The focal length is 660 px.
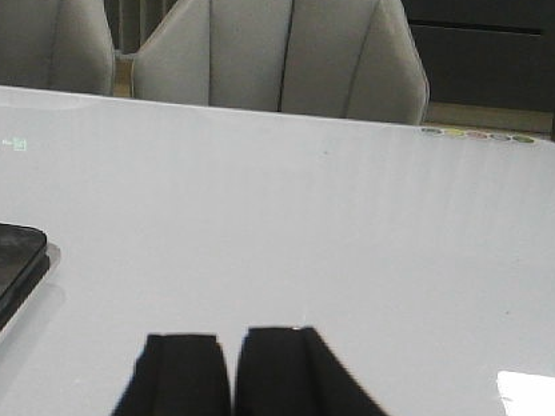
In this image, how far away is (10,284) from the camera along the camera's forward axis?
0.389m

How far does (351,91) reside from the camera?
1.108 meters

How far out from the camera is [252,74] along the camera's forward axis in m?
1.148

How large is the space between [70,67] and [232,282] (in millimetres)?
732

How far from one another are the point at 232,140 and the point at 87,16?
468 mm

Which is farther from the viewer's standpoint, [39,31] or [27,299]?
[39,31]

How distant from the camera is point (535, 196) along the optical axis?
70.0 cm

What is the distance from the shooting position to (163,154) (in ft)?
2.336

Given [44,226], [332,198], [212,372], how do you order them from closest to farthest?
[212,372]
[44,226]
[332,198]

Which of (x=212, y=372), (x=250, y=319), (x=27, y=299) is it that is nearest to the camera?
(x=212, y=372)

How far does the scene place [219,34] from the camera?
1.124 meters

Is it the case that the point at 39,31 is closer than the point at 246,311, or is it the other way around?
the point at 246,311

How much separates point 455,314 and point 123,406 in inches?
16.44

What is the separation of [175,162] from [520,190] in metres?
0.362

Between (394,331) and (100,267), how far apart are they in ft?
0.716

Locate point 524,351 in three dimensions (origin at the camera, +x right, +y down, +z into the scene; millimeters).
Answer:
(162, 95, 456)

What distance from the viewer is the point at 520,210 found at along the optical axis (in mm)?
668

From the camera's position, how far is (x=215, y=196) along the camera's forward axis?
0.625m

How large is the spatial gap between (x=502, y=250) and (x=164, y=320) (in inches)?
12.05

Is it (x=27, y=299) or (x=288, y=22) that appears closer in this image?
(x=27, y=299)

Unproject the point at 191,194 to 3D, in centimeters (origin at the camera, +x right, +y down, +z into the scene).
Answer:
(-8.3, -1.3, 62.6)

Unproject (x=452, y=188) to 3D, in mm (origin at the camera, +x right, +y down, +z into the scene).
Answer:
(179, -20, 697)

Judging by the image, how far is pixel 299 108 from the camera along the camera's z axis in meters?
1.153
